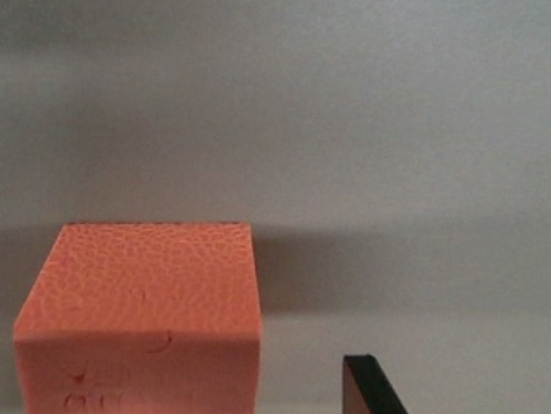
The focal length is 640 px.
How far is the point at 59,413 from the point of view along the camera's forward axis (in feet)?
0.486

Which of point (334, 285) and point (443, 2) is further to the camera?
point (334, 285)

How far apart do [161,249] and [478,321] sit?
0.360 feet

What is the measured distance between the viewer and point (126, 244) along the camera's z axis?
0.181 meters

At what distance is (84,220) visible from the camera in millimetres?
194

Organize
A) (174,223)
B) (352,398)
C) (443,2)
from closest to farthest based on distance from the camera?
(352,398) < (443,2) < (174,223)

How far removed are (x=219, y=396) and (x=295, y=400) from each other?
8.5 centimetres

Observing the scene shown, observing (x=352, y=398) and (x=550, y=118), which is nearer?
(x=352, y=398)

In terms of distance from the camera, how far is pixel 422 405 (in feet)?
0.766

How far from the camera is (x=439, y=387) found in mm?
231

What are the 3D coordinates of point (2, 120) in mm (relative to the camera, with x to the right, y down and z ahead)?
(-81, -25, 178)

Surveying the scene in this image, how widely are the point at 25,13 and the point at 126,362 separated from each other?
0.324ft

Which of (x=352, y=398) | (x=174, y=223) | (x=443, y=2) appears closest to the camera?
(x=352, y=398)

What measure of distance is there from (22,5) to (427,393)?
0.183 m

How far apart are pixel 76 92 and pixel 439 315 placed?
13.6cm

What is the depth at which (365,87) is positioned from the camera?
0.185 metres

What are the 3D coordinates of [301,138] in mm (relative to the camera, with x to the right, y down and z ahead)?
(7, -21, 190)

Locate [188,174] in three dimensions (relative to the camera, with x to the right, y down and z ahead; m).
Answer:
(-0.027, -0.010, 0.191)

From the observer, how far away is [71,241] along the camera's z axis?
181mm

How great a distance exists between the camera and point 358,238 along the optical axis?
20.5 centimetres

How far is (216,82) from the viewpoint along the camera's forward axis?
18.0 centimetres

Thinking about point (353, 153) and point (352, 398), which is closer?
point (352, 398)

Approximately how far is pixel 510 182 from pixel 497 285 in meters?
0.036
